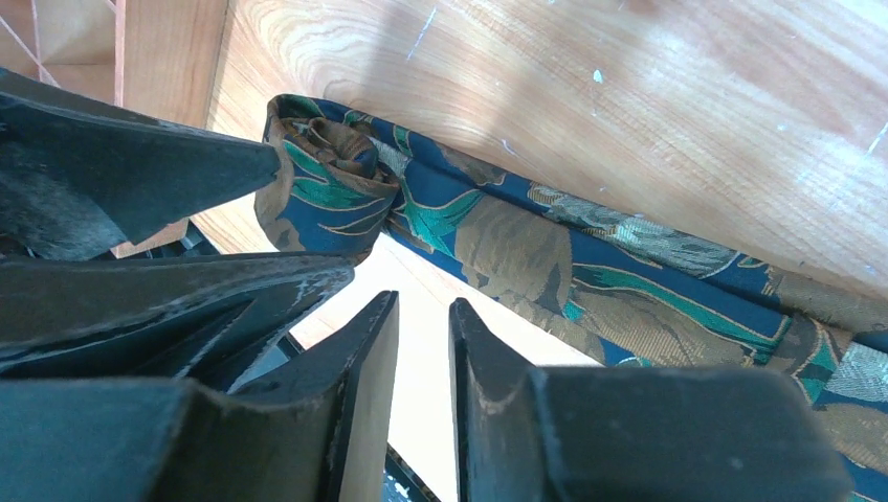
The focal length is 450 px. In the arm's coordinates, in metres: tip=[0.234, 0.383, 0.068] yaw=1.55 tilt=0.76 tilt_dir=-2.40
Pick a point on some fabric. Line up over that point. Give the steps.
Fabric: pixel (645, 295)
Spot straight below the gripper: (476, 266)
Error right in the picture ≈ 0.062 m
Error up in the picture ≈ 0.003 m
Picture right, in the arm's axes = (cos(yaw), sin(yaw)) = (cos(1.55), sin(1.55)) = (0.021, 1.000)
Picture up, in the arm's axes = (-sin(yaw), cos(yaw)) = (-1.000, 0.021)
Move = error right · picture right + error up · picture up = 0.062 · (0.021, 1.000) + 0.003 · (-1.000, 0.021) = (-0.002, 0.062) m
New position = tip + move = (0.234, 0.383) + (-0.002, 0.062) = (0.232, 0.445) m
Length of the move = √((-0.002)² + 0.062²) = 0.062 m
Lined up to begin with (within 0.02 m)? 0.062 ≥ 0.02, so no
